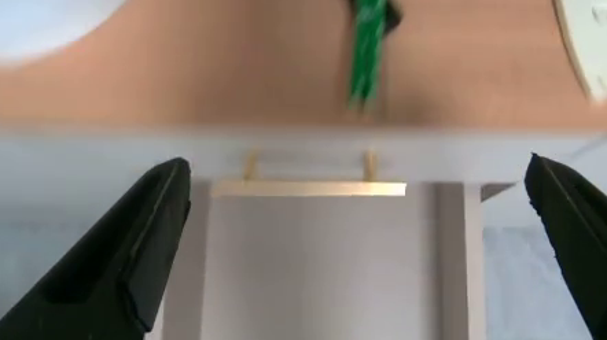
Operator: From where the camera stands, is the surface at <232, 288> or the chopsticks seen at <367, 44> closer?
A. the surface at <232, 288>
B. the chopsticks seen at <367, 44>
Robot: B
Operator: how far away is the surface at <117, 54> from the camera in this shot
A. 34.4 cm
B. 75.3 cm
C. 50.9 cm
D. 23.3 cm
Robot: D
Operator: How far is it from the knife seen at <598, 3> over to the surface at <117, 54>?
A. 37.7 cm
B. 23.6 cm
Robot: B
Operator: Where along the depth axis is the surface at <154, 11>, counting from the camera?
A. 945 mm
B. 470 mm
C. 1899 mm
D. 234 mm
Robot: D
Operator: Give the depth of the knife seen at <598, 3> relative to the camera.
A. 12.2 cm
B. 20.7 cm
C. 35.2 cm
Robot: B
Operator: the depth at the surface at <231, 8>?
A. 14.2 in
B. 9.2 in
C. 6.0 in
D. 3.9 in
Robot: B
